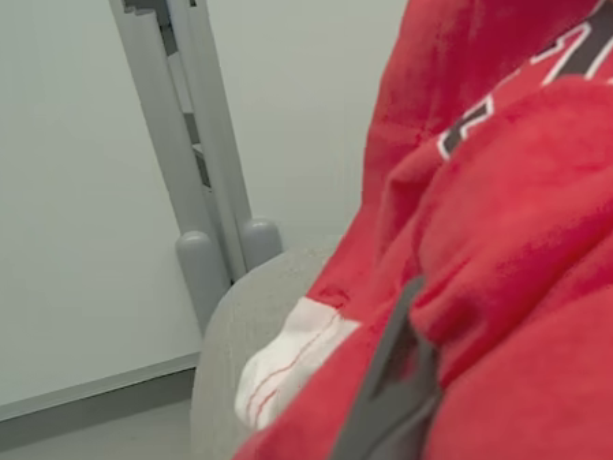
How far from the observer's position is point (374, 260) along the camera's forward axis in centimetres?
14.3

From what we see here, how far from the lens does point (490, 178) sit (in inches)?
3.73

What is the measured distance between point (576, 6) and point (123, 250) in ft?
2.266

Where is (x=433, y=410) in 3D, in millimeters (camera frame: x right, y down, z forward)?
(15, 22, 79)

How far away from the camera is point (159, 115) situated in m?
0.699

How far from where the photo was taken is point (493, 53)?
0.122m

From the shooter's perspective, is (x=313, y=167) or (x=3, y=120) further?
(x=313, y=167)

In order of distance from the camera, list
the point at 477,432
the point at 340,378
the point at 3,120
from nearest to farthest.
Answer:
the point at 477,432
the point at 340,378
the point at 3,120

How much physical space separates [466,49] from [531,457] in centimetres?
8.4

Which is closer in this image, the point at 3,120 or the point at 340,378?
the point at 340,378

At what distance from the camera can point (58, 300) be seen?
0.763 m

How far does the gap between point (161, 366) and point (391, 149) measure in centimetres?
73.0

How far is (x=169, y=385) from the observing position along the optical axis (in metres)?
0.904

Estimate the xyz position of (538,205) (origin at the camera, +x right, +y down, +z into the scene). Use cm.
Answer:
(3.0, -0.3, 8.4)

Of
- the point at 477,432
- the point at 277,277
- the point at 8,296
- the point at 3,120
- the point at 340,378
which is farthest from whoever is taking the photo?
the point at 8,296

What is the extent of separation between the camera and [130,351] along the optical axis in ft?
2.659

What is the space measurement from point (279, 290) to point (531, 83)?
35.4 cm

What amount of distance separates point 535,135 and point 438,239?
2.1 cm

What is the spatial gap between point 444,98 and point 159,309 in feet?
2.290

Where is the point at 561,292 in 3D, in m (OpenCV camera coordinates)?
(0.030, 0.008, 0.076)

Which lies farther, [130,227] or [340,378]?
[130,227]

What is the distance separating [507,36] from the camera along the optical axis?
0.119 meters

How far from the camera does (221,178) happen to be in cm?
73.7
